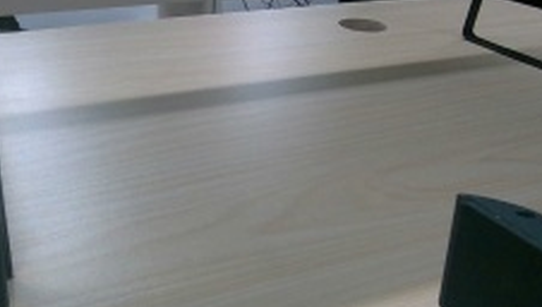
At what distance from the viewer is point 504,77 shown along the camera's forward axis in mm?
421

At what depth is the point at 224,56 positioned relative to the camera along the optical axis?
423 millimetres

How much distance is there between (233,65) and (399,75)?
0.122 meters

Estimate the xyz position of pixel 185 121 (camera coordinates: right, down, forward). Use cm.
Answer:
(-5.2, -2.0, 31.4)

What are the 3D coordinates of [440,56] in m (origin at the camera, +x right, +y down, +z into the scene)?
(0.134, -0.078, 0.457)

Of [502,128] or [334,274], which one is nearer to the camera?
[334,274]

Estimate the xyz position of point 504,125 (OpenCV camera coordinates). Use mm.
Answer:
(139, -16, 346)

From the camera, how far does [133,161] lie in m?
0.267

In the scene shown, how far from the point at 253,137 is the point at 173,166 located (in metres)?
0.056

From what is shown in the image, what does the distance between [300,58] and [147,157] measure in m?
0.195

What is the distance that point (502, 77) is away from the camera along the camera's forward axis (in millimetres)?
421

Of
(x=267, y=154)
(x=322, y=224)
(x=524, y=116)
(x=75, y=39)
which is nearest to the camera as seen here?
(x=322, y=224)

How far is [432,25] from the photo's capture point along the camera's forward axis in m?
0.541

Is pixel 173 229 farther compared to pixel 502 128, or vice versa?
pixel 502 128

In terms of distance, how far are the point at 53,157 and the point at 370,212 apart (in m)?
0.164

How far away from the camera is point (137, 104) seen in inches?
13.00

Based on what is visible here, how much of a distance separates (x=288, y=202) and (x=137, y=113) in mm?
125

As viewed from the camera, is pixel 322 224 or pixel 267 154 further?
pixel 267 154

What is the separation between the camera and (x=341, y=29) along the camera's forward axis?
19.88 inches

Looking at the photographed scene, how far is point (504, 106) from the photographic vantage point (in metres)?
0.374

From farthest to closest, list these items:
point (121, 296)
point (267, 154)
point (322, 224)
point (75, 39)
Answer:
1. point (75, 39)
2. point (267, 154)
3. point (322, 224)
4. point (121, 296)

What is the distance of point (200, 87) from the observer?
364 mm
